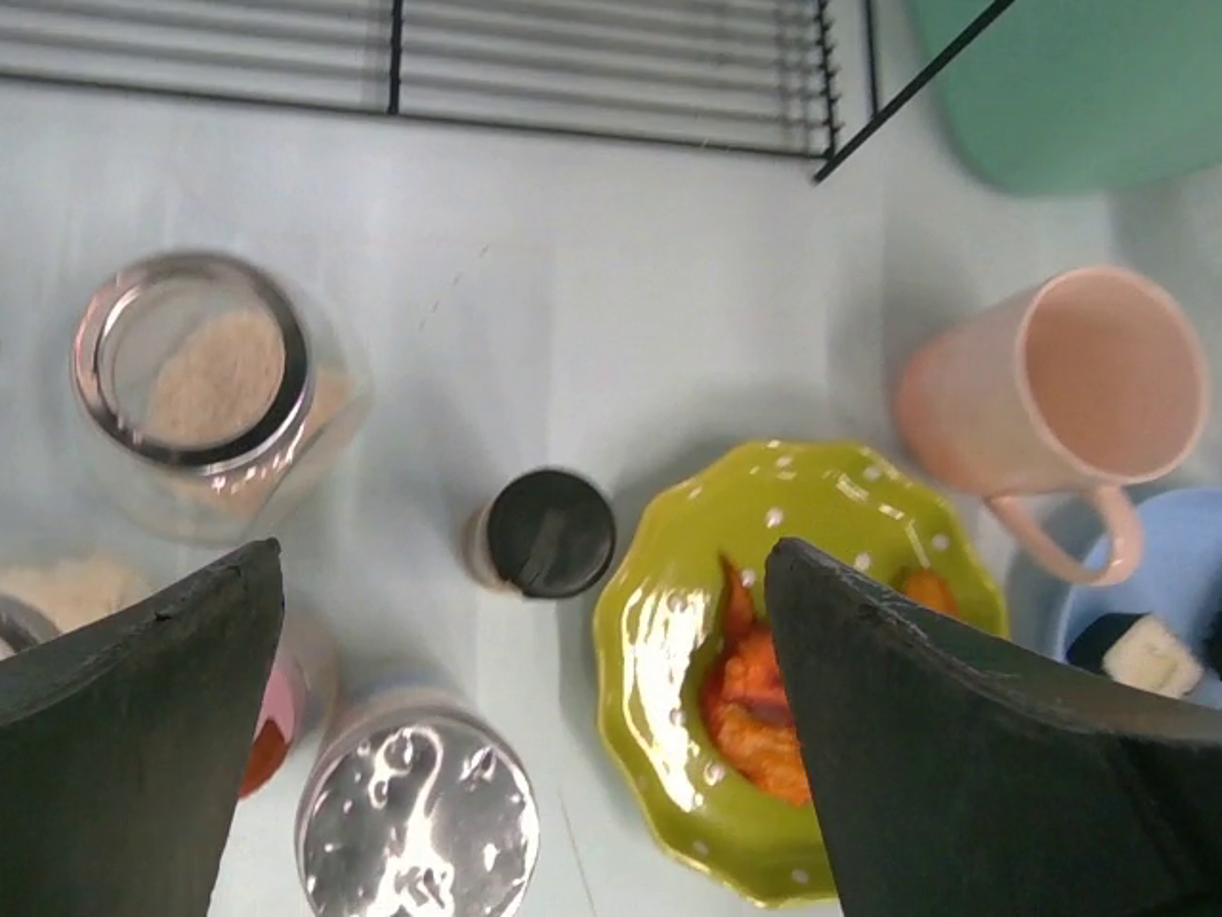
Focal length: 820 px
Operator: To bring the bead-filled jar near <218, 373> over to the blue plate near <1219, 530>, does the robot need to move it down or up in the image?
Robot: down
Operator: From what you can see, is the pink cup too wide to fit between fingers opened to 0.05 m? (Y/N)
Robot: Y
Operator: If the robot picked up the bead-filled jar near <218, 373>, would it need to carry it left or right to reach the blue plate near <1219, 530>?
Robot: right
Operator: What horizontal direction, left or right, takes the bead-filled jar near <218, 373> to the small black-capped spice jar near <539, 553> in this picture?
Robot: right
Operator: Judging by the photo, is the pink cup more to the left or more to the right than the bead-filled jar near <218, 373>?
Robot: right
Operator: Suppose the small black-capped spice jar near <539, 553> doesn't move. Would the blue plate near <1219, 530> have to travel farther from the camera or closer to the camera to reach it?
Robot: closer
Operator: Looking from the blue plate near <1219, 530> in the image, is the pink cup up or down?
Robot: up
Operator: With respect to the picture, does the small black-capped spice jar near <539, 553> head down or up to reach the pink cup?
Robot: up
